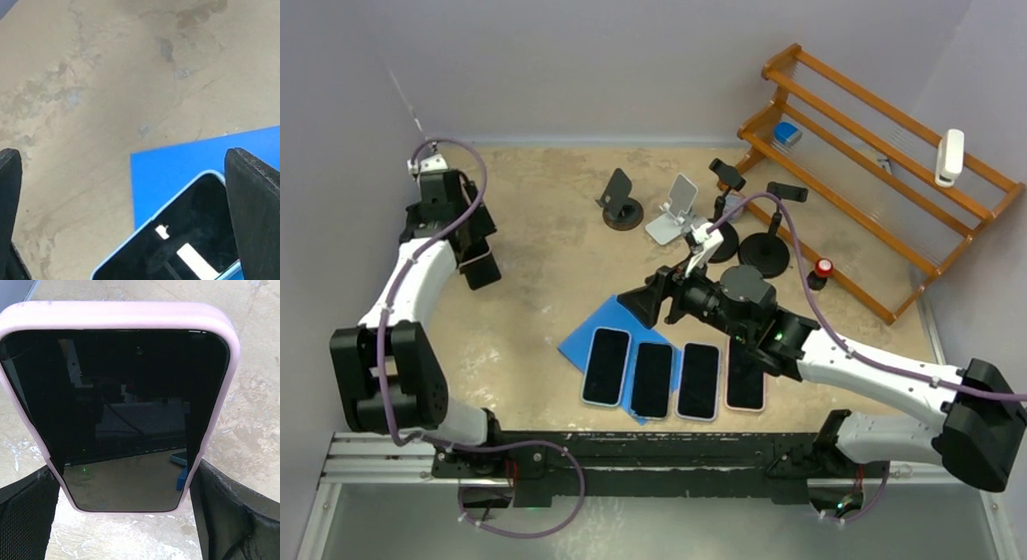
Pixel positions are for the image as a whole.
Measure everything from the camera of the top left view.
> The spot at pixel x=76, y=99 and the spot at pixel x=108, y=242: which one is nearer to the camera? Reply in plain English.
Of the spot at pixel x=76, y=99 and the spot at pixel x=108, y=242, the shallower in depth is the spot at pixel x=108, y=242.
> Depth comparison between the spot at pixel x=164, y=94 and the blue mat @ x=201, y=154: which is farther? Reply in plain English.
Given the spot at pixel x=164, y=94 and the blue mat @ x=201, y=154, the farther one from the lens is the spot at pixel x=164, y=94.
> closer one? the spot at pixel x=52, y=186 / the spot at pixel x=252, y=112
Reply in plain English.
Comparing the spot at pixel x=52, y=186 with the spot at pixel x=252, y=112, the nearer to the camera is the spot at pixel x=252, y=112.
